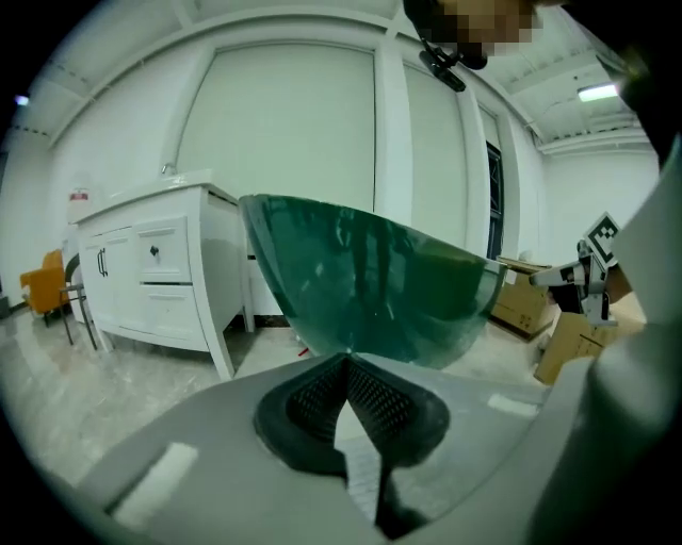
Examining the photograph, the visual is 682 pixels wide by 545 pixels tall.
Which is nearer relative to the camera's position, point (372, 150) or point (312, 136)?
point (312, 136)

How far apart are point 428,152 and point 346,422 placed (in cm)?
181.4

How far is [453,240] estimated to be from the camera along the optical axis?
129.7cm

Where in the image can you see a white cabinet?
(148, 278)

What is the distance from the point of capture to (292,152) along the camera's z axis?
0.908 meters

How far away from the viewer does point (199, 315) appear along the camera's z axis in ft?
1.477

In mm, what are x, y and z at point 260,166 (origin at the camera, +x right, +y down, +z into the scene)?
(-557, -726, 882)

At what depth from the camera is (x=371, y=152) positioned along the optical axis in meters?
1.022

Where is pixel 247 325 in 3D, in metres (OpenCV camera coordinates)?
(-0.601, 0.315, 0.892)

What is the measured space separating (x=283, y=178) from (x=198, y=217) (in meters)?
0.726

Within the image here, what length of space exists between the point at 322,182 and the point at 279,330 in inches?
40.27

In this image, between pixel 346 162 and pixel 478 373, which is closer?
pixel 478 373

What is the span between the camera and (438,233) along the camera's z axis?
124.7 cm

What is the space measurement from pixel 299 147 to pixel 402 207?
0.813 m

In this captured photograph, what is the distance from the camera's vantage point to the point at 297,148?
2.980 feet

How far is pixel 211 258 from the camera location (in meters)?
0.495

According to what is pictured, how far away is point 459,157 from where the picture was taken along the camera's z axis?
3.743 ft

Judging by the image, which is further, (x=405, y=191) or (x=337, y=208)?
(x=405, y=191)
